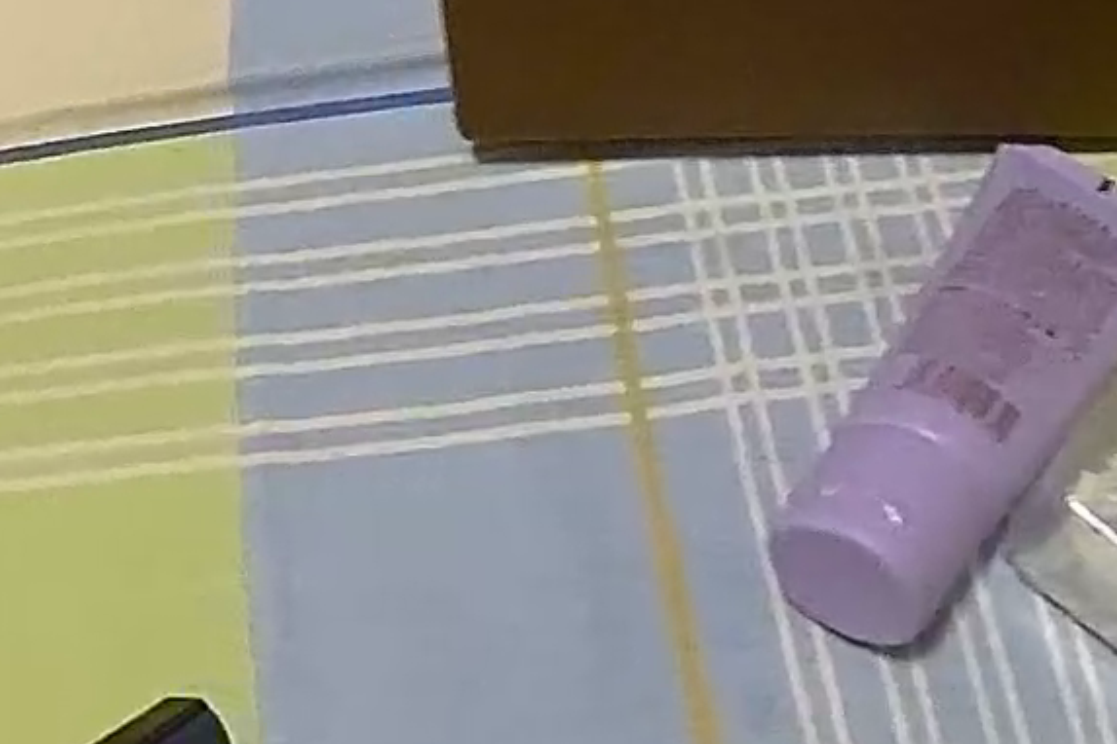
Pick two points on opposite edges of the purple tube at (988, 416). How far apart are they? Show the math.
Real size ~ 3.1 cm
Endpoints: (885, 353), (1051, 454)
Apparent size = sqrt((1051 - 885)**2 + (454 - 353)**2) = 194 px
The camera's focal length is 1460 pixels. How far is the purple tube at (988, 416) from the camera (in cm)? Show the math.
Distance = focal length * real size / apparent size = 1460 * 3.1 / 194 = 23.3 cm
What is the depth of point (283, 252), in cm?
26.2
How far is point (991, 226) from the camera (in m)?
0.259
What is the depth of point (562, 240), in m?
0.268
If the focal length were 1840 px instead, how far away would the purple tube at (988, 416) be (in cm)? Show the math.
Distance = focal length * real size / apparent size = 1840 * 3.1 / 194 = 29.4 cm
